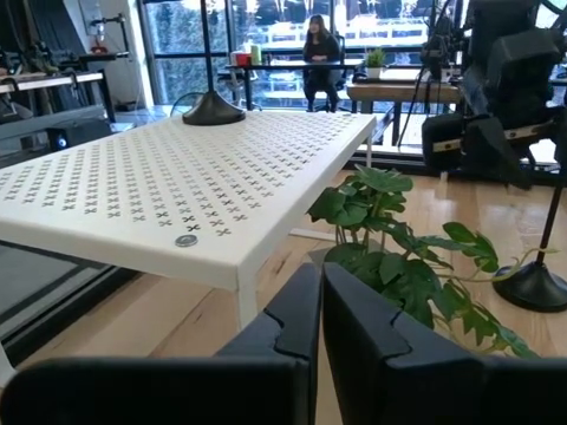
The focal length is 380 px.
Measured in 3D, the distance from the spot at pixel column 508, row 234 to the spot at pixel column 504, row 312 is 0.177 m.
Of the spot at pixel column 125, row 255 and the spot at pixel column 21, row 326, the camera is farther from the spot at pixel column 21, row 326.
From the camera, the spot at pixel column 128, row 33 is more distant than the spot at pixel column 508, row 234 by 4.496 m.
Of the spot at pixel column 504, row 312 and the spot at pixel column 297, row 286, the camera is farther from the spot at pixel column 504, row 312.
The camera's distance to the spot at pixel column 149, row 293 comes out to 0.412 m.
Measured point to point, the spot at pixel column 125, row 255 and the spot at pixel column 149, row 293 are 0.262 m apart.
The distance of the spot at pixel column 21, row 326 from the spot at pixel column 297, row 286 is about 0.357 m.
